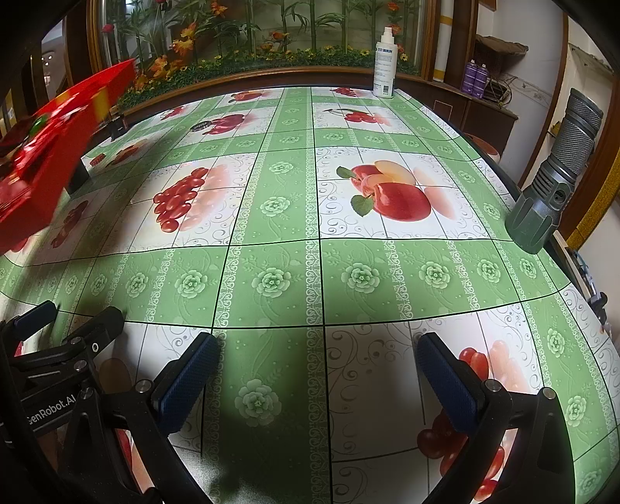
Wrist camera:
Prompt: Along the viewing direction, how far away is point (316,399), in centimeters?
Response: 9.7 centimeters.

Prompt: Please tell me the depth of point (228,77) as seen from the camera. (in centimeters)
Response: 81.2 centimeters.

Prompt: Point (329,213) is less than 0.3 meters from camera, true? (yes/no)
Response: Yes.

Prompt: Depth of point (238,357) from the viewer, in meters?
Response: 0.108 meters.

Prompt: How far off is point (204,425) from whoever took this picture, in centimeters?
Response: 8.6 centimeters.

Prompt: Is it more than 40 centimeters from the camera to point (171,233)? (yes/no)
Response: No.

